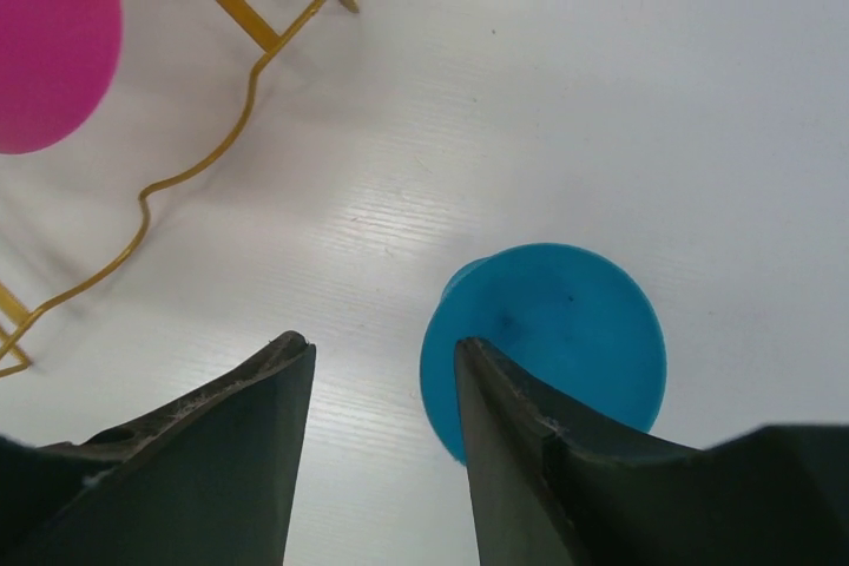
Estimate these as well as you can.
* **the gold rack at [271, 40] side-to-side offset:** Left by 6.8 cm
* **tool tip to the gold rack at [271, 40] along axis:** 21.4 cm
